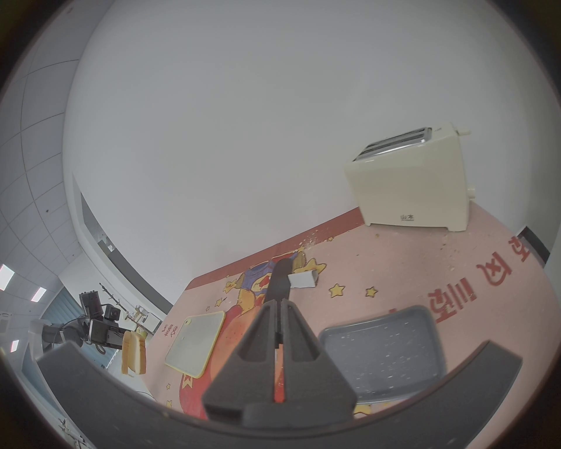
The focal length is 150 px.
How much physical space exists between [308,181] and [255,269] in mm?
335

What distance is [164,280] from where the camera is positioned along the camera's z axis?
1.024m

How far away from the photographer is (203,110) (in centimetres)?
36.6

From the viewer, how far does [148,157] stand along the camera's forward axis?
48.6 centimetres

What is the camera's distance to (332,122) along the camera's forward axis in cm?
32.8

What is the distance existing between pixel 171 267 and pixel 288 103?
1108mm

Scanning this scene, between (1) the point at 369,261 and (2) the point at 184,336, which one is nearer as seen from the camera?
(1) the point at 369,261

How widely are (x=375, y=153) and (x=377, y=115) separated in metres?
0.170

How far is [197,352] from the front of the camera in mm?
300

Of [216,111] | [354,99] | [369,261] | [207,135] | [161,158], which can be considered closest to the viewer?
[369,261]

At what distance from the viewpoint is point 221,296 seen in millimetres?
482

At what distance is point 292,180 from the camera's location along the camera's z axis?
16.98 inches

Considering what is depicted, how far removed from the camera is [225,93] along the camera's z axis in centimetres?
33.3

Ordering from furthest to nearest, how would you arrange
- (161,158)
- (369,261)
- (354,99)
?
(161,158), (354,99), (369,261)

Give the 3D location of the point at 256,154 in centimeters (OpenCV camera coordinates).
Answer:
(-6.8, -20.2, 41.4)

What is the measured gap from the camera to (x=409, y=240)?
0.234m

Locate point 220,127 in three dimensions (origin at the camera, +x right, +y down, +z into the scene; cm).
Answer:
(-17.9, -29.1, 38.7)

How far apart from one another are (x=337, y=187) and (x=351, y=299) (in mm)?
302

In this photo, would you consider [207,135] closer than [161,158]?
Yes

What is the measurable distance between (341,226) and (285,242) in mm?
205

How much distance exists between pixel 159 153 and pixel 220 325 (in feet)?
2.126

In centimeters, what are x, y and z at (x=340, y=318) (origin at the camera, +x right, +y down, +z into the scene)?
(9.7, 15.0, 21.0)

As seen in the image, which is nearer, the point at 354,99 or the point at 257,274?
the point at 354,99
